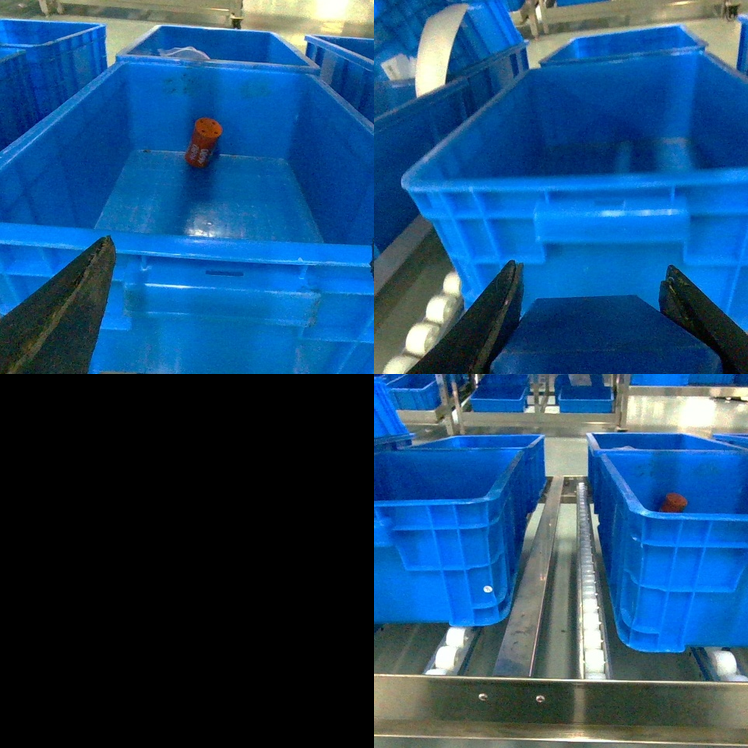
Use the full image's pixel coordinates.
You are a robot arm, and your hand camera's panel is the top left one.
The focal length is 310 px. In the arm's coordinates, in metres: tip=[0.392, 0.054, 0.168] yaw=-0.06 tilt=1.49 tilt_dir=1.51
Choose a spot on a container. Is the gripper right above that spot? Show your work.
Container: at (222, 251)
Going straight down, the gripper lands at: (214, 351)
Offset right in the picture ≈ 0.002 m
Offset up in the picture ≈ 0.042 m
Picture right, in the arm's axes = (cos(yaw), sin(yaw)) = (cos(-0.06), sin(-0.06)) = (0.998, -0.060)
Picture up, in the arm's axes = (-sin(yaw), cos(yaw)) = (0.060, 0.998)
Move = offset right * picture right + offset up * picture up = 0.002 * (0.998, -0.060) + 0.042 * (0.060, 0.998) = (0.005, 0.042) m
Goal = tip + move = (0.392, 0.054) + (0.005, 0.042) = (0.397, 0.096) m
Distance to move = sqrt(0.005^2 + 0.042^2) = 0.042 m
Lined up (within 0.02 m)? 0.042 >= 0.02, so no
